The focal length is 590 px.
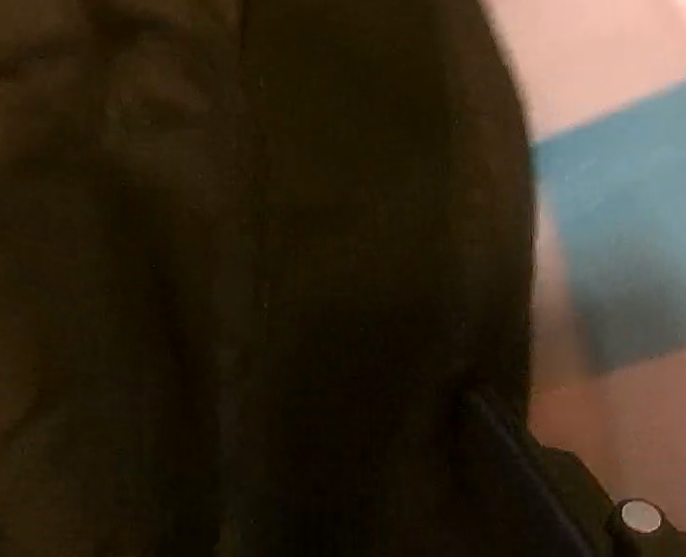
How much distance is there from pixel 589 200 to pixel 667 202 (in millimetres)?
19

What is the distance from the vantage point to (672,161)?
11.8 cm

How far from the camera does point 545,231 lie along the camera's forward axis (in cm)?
13.1

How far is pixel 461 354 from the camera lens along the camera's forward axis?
0.116m

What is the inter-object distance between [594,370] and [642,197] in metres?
0.039

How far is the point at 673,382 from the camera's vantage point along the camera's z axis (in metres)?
0.109

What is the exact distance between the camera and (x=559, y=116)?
0.135 meters

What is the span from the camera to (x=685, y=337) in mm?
110

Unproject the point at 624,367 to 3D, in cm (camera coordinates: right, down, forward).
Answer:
(6.1, 1.9, 11.5)

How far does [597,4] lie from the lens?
0.442 ft

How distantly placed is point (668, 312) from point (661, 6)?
3.00 inches

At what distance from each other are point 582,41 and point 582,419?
0.298 feet

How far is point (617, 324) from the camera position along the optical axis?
11.8 cm

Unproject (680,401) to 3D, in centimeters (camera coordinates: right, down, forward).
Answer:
(7.2, 2.6, 10.7)

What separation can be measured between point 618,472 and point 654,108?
0.263 ft

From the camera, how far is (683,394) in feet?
0.352

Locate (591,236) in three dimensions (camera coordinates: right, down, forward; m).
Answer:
(0.057, -0.008, 0.125)

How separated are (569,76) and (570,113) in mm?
11
